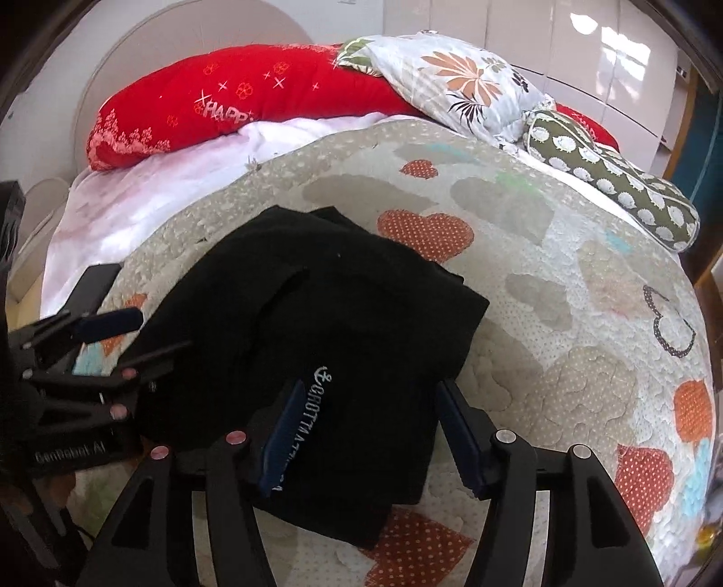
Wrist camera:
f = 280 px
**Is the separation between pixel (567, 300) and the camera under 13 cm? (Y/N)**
N

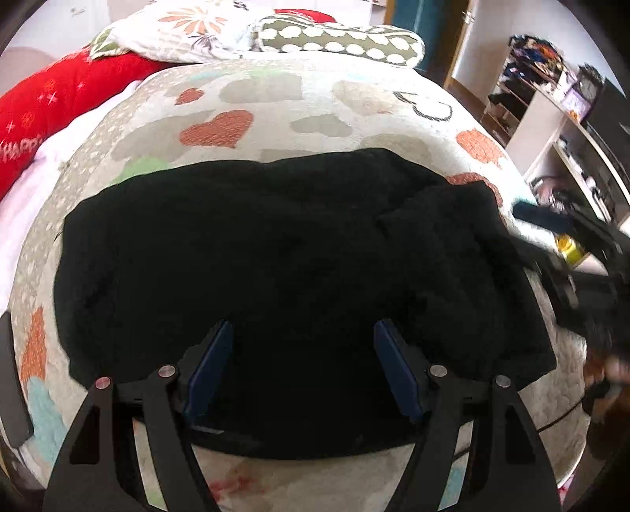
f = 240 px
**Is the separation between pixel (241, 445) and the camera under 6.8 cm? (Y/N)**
N

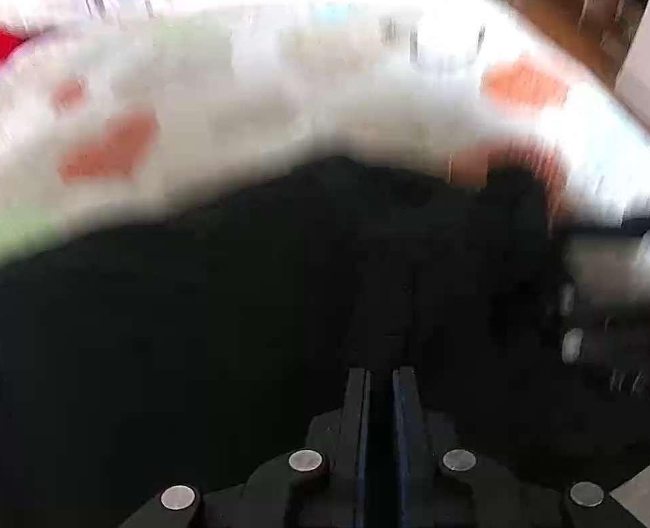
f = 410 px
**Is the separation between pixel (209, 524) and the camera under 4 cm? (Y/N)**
N

